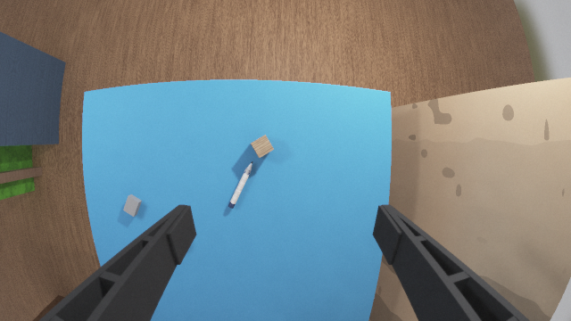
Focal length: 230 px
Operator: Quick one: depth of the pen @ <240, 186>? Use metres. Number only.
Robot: 0.408
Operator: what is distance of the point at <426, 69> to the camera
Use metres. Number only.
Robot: 1.441
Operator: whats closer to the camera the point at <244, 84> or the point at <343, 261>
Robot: point at <244, 84>
